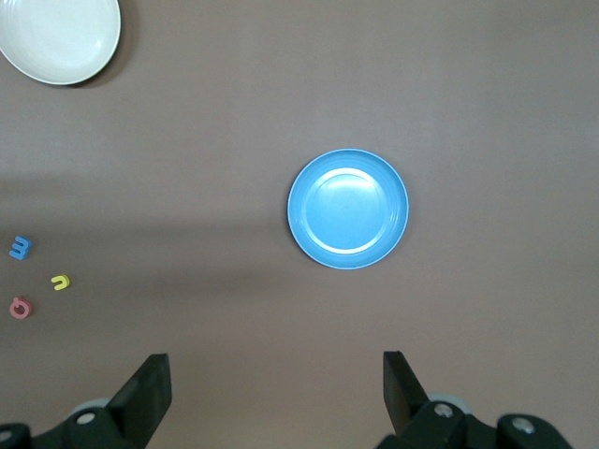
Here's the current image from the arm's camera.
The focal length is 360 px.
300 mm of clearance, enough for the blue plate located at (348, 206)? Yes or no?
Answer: yes
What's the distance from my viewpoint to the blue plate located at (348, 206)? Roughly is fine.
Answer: 607 mm
